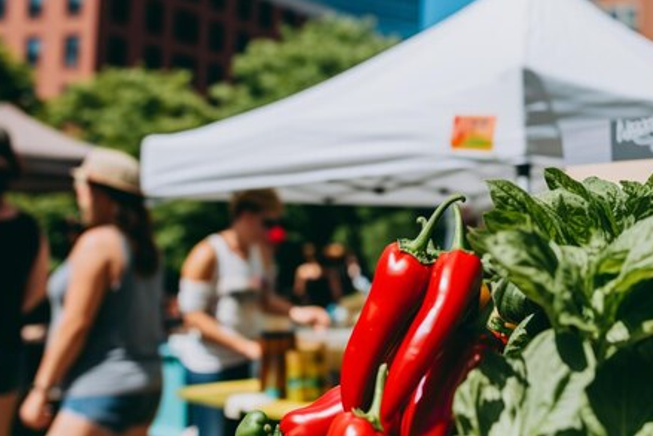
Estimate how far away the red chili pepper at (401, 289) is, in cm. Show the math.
Edge pixels: (449, 197), (362, 409)
Actual span ~ 28.5 cm
Span in pixels = sqrt((449 - 362)**2 + (409 - 197)**2) = 229 px
Focal length ~ 880 px
Depth = focal length * actual span / span in pixels = 880 * 28.5 / 229 = 109.5 cm
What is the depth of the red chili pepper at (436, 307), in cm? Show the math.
Edge pixels: (462, 219), (382, 424)
Actual span ~ 25.9 cm
Span in pixels = sqrt((462 - 382)**2 + (424 - 219)**2) = 220 px
Depth = focal length * actual span / span in pixels = 880 * 25.9 / 220 = 103.6 cm
